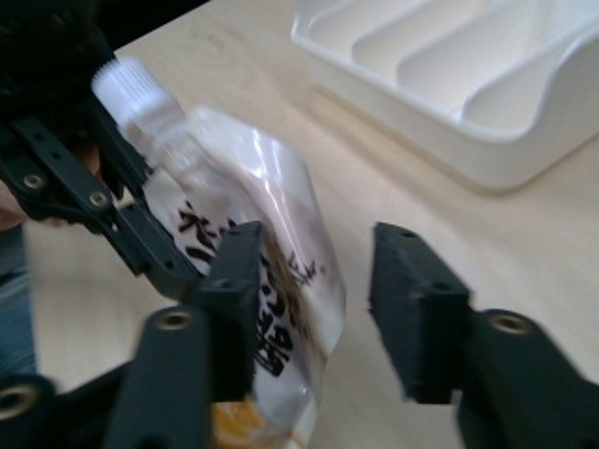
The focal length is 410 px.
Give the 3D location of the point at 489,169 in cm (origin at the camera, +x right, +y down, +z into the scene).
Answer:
(10.3, -3.0, 22.7)

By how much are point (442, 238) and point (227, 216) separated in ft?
0.464

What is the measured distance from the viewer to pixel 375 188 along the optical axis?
27.5cm

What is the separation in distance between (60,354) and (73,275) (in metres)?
0.063

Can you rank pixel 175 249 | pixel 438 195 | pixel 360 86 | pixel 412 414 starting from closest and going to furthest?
1. pixel 175 249
2. pixel 412 414
3. pixel 438 195
4. pixel 360 86

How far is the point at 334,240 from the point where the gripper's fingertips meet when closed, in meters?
0.144

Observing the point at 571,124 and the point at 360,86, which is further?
the point at 360,86

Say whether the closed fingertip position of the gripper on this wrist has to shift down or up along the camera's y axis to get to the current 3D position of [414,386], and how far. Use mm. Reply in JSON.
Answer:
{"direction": "down", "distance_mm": 24}

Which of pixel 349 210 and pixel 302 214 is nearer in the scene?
pixel 302 214

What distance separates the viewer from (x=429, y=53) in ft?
0.837

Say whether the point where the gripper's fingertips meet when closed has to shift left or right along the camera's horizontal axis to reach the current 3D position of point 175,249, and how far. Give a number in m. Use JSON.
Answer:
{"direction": "left", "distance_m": 0.049}

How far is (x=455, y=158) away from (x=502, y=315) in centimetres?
18.6

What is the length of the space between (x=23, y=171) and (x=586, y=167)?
291mm

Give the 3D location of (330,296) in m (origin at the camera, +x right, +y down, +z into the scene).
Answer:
(0.008, 0.020, 0.115)

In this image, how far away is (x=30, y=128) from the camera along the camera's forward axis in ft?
0.519

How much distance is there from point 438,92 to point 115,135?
209 mm

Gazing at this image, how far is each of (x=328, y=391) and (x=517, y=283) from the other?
0.110 metres

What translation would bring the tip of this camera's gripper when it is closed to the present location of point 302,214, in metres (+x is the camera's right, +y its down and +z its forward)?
(-0.002, -0.009, 0.003)

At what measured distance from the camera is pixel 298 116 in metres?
0.347

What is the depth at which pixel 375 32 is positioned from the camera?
282 millimetres

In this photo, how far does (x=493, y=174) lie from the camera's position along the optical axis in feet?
0.755

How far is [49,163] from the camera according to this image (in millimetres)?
153

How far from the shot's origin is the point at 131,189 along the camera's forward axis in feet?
0.572

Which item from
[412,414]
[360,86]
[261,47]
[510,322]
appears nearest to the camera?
[510,322]

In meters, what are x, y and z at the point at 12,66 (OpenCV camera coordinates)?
(-0.117, -0.065, 0.158)

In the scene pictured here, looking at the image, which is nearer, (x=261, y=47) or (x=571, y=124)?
(x=571, y=124)

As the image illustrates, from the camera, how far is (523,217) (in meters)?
0.235
